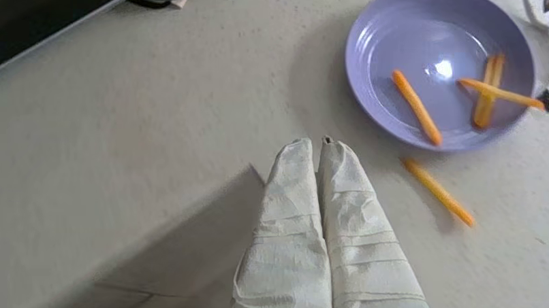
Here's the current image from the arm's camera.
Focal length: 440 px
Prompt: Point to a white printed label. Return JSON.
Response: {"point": null}

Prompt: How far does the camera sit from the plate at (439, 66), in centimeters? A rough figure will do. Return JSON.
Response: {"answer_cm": 49}

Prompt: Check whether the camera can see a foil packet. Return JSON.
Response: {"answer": false}

